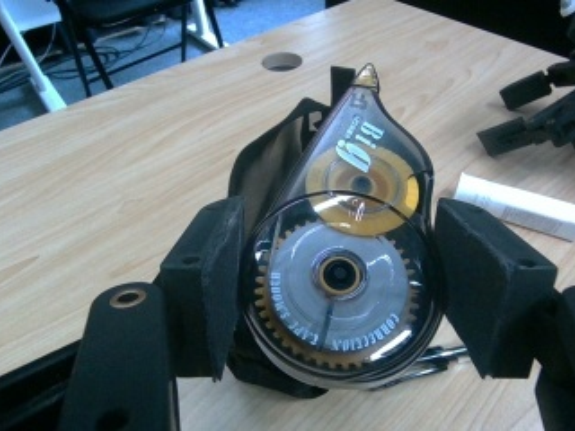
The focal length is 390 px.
Looking at this photo, what's the depth of the surface at 160,40? Roughly is fine. Answer: About 1884 millimeters.
Depth estimate for the correction tape @ 342,270, please. Roughly is fine. Answer: 91 millimeters from the camera.
Is the surface at 477,237 less than 60 millimeters from the camera? Answer yes or no. Answer: No.
